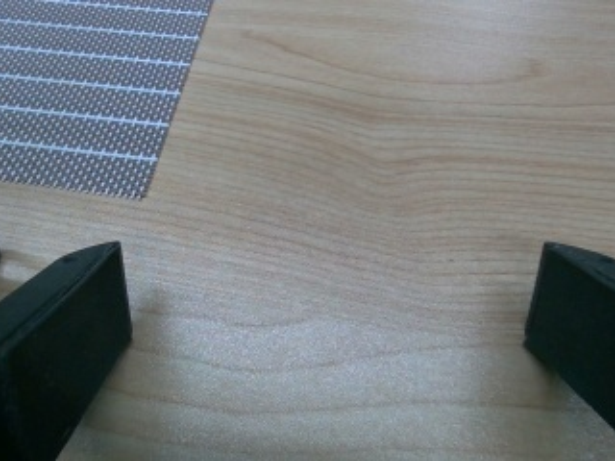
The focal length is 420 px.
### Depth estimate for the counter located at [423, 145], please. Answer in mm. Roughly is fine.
123 mm

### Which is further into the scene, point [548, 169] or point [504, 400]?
Point [548, 169]

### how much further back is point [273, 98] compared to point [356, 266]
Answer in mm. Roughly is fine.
23 mm

